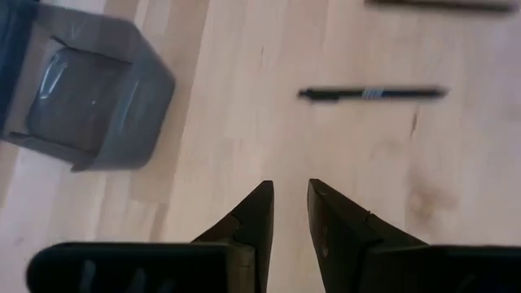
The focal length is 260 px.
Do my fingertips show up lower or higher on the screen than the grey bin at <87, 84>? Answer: lower
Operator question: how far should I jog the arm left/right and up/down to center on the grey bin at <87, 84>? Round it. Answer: left 23 cm, up 2 cm
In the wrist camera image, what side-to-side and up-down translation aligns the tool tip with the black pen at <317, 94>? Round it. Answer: right 5 cm, up 2 cm
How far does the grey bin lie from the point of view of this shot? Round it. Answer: 32 cm
